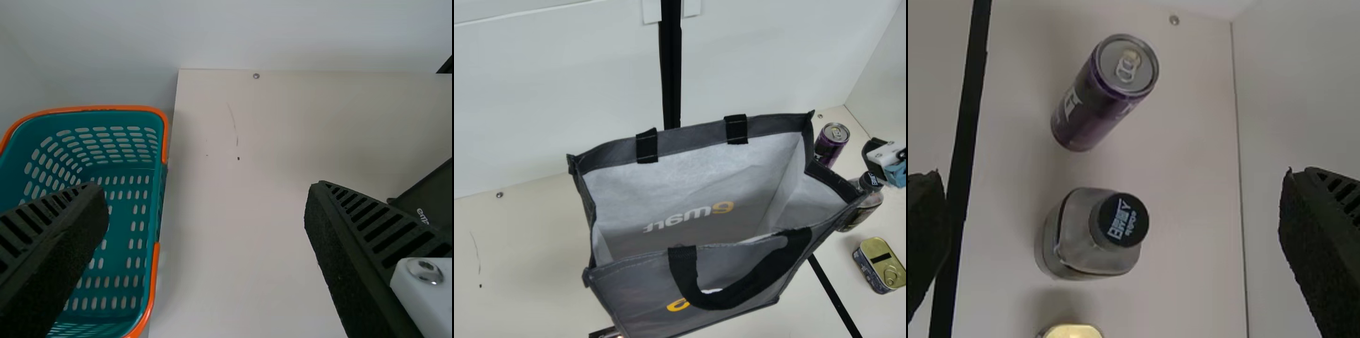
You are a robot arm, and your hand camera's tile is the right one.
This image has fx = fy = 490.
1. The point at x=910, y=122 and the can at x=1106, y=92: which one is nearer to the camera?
The can at x=1106, y=92.
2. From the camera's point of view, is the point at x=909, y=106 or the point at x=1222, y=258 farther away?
The point at x=1222, y=258.
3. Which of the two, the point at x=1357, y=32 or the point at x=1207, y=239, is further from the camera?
The point at x=1207, y=239.
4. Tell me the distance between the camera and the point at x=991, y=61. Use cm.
50.4 cm.
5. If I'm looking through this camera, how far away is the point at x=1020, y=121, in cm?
49.9 cm.
